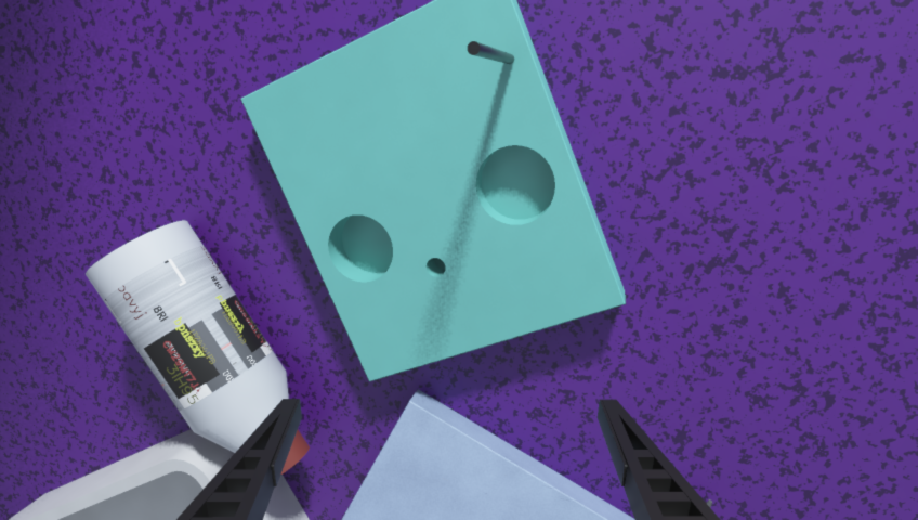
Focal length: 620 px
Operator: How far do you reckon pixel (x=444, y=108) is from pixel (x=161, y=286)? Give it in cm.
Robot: 15.2
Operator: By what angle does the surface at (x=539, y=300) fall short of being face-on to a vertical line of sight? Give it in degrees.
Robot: 0
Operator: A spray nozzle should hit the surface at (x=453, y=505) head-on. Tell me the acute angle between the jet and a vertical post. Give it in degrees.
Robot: 16
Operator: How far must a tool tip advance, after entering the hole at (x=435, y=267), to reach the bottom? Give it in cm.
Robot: 1.3
